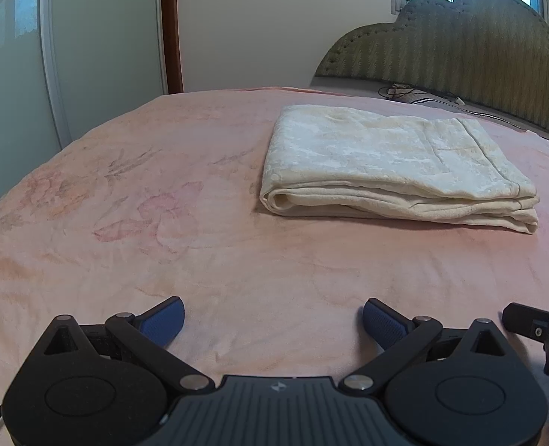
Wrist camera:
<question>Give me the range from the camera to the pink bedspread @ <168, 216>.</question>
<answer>Looks like 189 mm.</answer>
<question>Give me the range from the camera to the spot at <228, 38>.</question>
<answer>Looks like 1199 mm.</answer>
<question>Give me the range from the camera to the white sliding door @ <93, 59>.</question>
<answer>Looks like 717 mm.</answer>
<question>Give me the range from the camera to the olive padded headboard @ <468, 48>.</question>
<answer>Looks like 970 mm.</answer>
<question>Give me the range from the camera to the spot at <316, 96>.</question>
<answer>Looks like 565 mm.</answer>
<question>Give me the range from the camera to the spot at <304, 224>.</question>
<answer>Looks like 178 mm.</answer>
